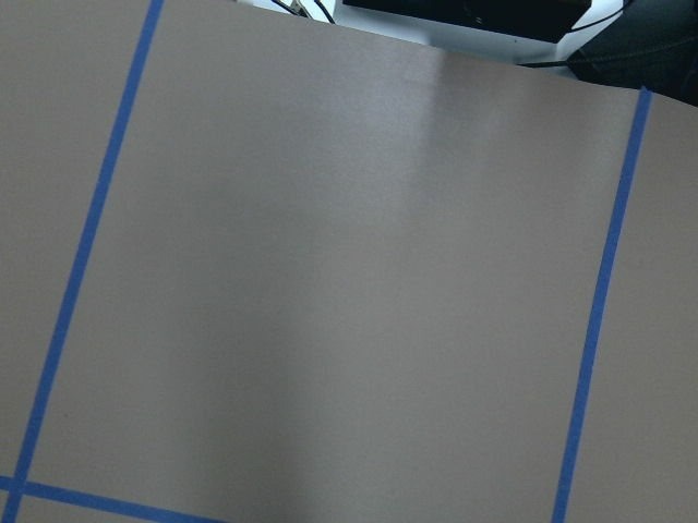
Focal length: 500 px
[request] How far do you reckon pixel (82, 32) is from pixel (476, 36) (inches)?
[reply] ~12.4 inches
[request] Compute the depth of pixel (82, 32) in camera coordinates. Measure in inches.
[reply] ~15.3 inches
[request] What's the range from the camera to pixel (394, 51) (inches)?
[reply] ~15.7 inches
[request] How far away from the viewer does pixel (285, 481) sit (inches)?
[reply] ~14.8 inches
[request] What distance is pixel (542, 262) from the camera at (inches)?
[reply] ~15.5 inches
[request] So how far away from us is pixel (476, 36) in this picture (inches)?
[reply] ~16.4 inches
[request] Give me the range from the camera to pixel (640, 159). Measure in inches.
[reply] ~15.8 inches
